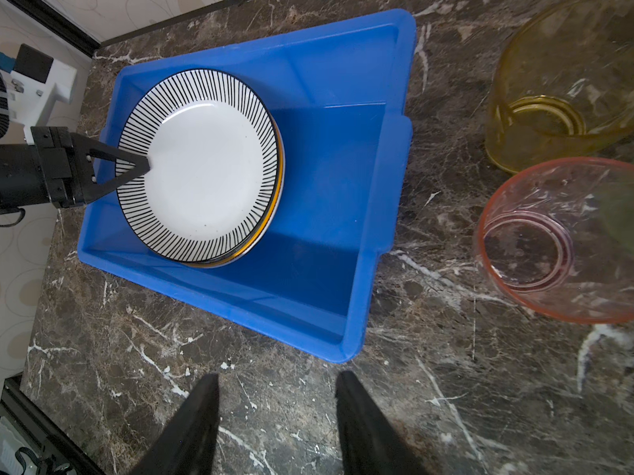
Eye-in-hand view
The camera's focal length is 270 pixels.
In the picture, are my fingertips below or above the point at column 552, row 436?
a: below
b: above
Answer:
b
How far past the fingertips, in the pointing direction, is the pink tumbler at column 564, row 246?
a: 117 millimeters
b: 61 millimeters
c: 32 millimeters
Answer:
a
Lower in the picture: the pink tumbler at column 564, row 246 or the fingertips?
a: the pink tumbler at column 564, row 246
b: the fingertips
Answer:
b
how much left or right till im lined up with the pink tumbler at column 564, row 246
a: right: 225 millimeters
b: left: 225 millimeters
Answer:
a
